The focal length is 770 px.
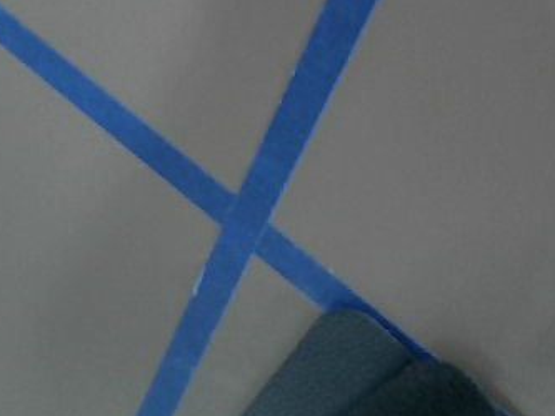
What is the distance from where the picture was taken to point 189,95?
184 millimetres

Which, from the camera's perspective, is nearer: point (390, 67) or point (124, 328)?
point (390, 67)

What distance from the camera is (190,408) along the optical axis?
0.221 m

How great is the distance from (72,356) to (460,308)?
0.433ft

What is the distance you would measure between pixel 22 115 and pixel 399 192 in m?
0.115

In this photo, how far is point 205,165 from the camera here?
189mm

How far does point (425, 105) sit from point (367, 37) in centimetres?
1.8

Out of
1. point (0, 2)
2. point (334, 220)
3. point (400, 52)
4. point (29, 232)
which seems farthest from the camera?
point (29, 232)

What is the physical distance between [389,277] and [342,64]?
48 millimetres

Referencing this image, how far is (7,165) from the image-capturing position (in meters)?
0.232

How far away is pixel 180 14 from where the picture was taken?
0.177m

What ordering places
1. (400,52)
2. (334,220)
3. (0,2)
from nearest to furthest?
(400,52) → (334,220) → (0,2)

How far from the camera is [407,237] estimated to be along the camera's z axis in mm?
163

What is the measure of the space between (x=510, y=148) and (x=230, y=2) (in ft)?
0.228

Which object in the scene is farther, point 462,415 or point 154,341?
point 154,341

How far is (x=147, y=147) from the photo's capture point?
0.645ft

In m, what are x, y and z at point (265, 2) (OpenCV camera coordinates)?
(-0.003, -0.044, 0.163)

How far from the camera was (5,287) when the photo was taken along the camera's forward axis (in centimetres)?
25.2

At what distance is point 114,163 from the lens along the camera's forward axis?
0.676 feet

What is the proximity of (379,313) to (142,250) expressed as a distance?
70 mm

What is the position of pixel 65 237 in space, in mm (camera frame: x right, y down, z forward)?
(-59, 8, 227)

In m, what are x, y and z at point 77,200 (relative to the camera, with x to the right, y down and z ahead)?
(-0.054, -0.002, 0.219)

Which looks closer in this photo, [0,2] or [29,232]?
[0,2]
